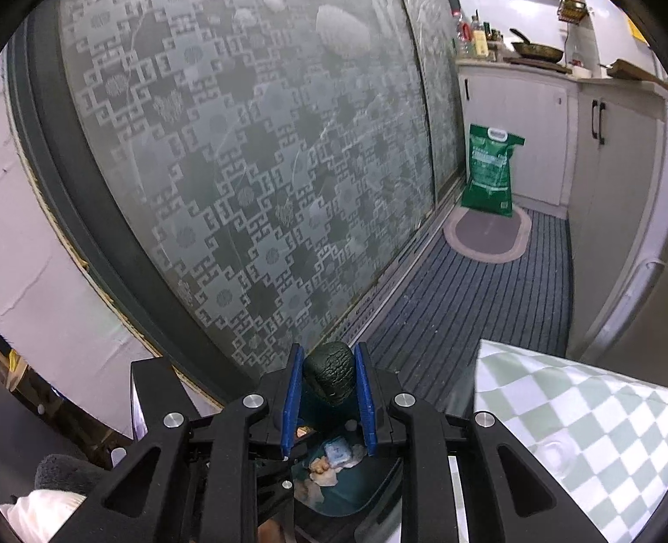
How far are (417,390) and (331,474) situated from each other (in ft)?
1.00

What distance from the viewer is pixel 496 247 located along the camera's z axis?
94.6 cm

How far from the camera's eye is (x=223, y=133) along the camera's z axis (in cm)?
31.5

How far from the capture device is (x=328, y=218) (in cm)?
53.9

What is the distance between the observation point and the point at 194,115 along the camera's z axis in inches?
10.74

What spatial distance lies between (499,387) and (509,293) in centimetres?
75.3

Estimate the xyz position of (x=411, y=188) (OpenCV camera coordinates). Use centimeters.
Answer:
(24.9, -26.6, 80.0)

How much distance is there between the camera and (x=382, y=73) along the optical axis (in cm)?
53.0

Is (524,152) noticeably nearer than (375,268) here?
No

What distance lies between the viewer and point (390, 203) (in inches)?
28.32

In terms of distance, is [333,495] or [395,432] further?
[333,495]

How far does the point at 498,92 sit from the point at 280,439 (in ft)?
4.54

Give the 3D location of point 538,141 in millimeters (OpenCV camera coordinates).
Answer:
(942, -606, 848)

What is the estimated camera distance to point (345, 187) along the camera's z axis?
553 millimetres

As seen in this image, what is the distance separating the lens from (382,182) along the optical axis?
66.1 cm

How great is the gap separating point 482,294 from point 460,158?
886 millimetres

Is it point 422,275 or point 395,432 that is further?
point 422,275

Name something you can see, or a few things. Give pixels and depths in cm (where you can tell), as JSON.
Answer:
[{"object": "oval mat", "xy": [488, 240], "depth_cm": 99.0}, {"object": "dark green handle", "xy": [329, 372], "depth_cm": 10.4}, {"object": "frosted glass sliding door", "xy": [251, 170]}]
